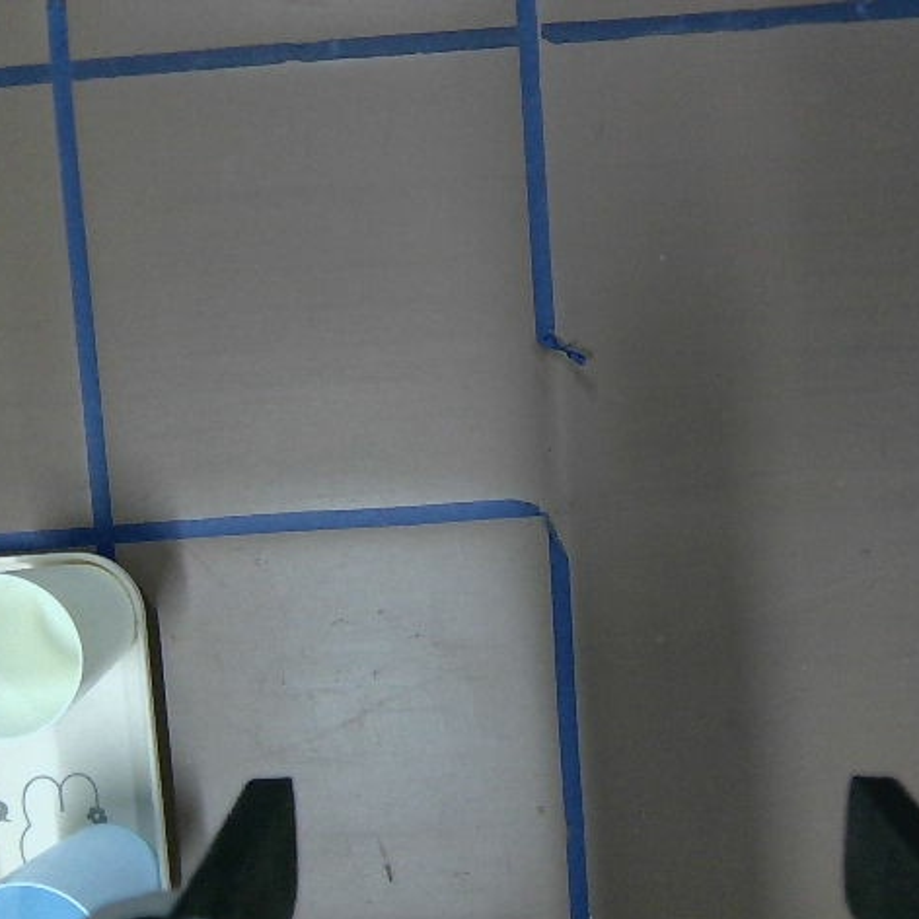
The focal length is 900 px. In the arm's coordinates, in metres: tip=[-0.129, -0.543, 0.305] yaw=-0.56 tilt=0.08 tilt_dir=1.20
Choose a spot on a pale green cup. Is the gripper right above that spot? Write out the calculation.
Pale green cup: at (2, 653)
Spot straight below the gripper: (547, 562)
Error right in the picture ≈ -0.286 m
Error up in the picture ≈ -0.042 m
Picture right, in the arm's axes = (cos(yaw), sin(yaw)) = (cos(-0.56), sin(-0.56)) = (0.847, -0.531)
Picture up, in the arm's axes = (-sin(yaw), cos(yaw)) = (0.531, 0.847)
Move = error right · picture right + error up · picture up = -0.286 · (0.847, -0.531) + (-0.042) · (0.531, 0.847) = (-0.265, 0.116) m
Target = tip + move = (-0.129, -0.543) + (-0.265, 0.116) = (-0.394, -0.427) m
Length of the move = √((-0.265)² + 0.116²) = 0.289 m
Lined up (within 0.02 m)? 0.289 ≥ 0.02, so no
